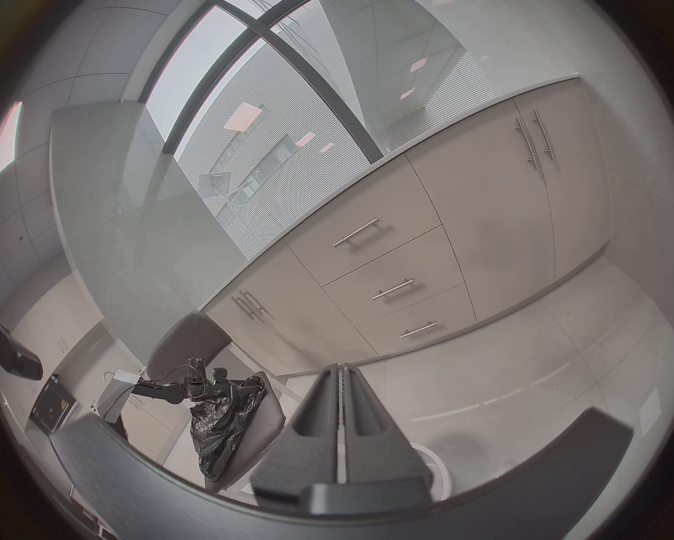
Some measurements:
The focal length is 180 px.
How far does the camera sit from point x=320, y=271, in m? 0.63 m
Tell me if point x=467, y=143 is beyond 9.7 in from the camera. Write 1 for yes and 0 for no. 1
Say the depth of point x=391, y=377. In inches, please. 30 in
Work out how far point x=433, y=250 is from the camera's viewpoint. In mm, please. 502 mm
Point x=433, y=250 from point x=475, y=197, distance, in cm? 19 cm
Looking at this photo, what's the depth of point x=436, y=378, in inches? 25 in
